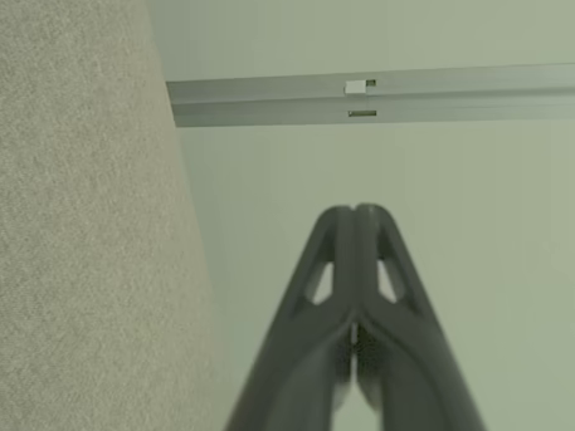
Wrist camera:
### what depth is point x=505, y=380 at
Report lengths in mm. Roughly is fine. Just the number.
930

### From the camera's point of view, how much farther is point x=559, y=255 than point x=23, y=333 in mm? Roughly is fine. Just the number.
550

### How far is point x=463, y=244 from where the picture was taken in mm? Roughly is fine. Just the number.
811

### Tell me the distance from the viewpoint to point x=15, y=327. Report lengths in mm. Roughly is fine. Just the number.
239

